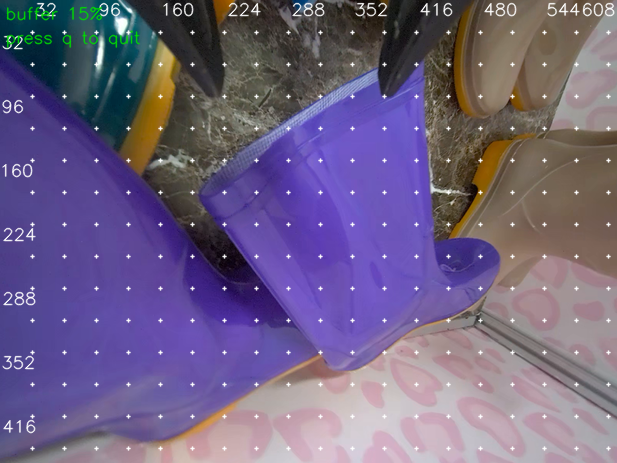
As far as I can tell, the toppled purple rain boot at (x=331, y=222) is 17 cm from the camera.
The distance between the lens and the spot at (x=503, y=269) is 36 cm.
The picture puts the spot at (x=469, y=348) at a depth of 47 cm.
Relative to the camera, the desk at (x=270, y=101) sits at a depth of 22 cm.
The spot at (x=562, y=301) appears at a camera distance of 47 cm.
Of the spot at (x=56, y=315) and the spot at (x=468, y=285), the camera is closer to the spot at (x=56, y=315).
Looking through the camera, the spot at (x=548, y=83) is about 33 cm away.
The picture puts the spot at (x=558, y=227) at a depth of 30 cm.
